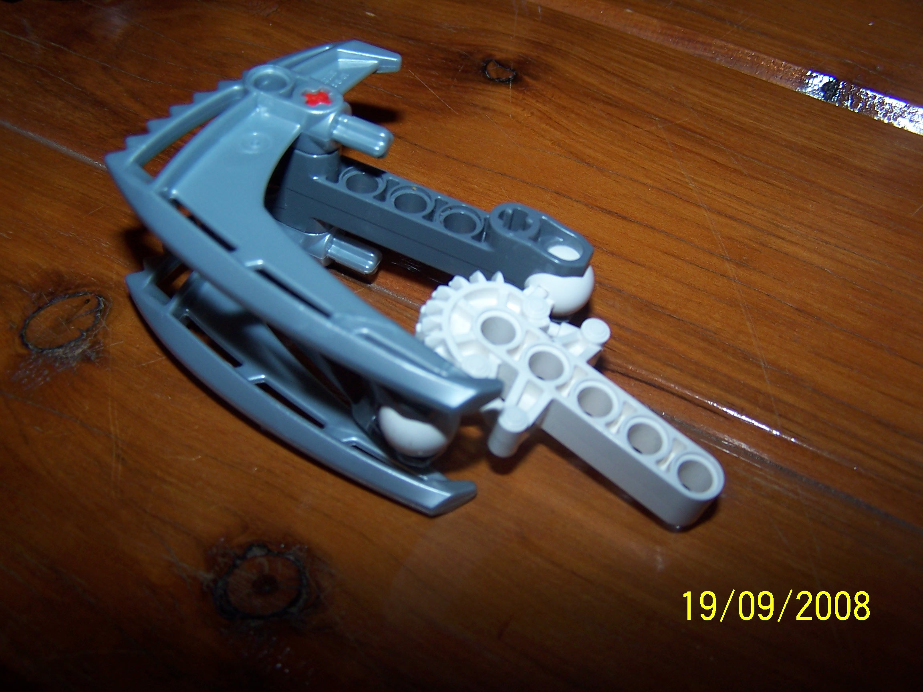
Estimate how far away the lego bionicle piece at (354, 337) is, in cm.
14.6
